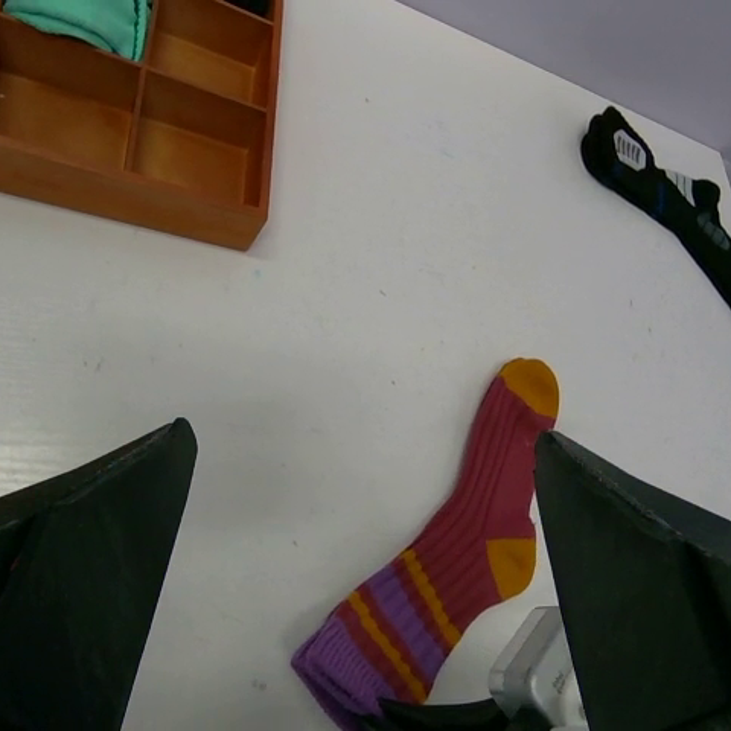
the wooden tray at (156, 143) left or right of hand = left
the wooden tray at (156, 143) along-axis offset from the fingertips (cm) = 30.4
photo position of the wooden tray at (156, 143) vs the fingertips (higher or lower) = higher
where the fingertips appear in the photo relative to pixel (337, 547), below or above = above
